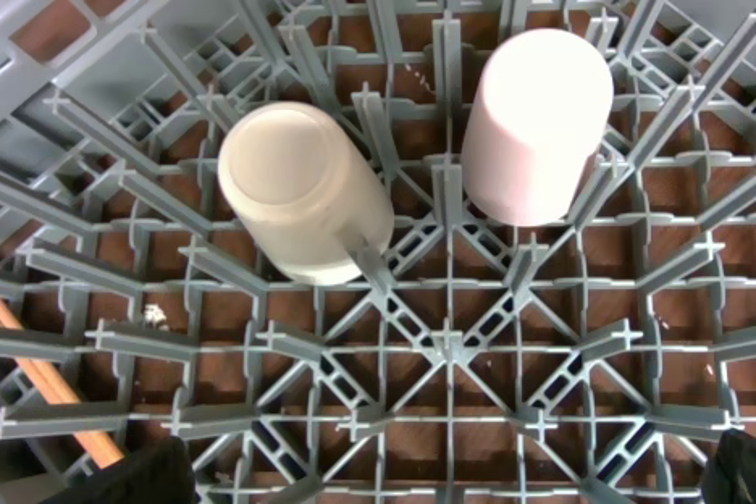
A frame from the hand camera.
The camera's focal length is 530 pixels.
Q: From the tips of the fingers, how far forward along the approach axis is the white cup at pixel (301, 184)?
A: 14.4 centimeters
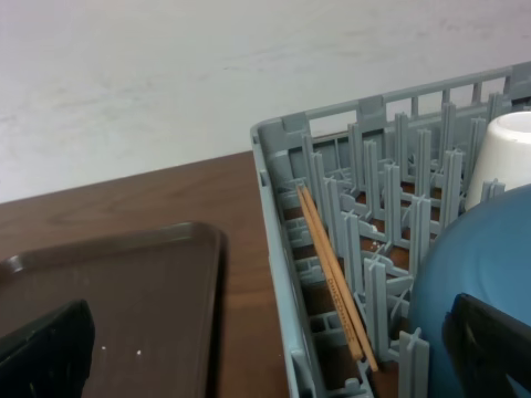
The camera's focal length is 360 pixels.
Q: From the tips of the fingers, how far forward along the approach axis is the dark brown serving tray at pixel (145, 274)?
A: 24.7 centimeters
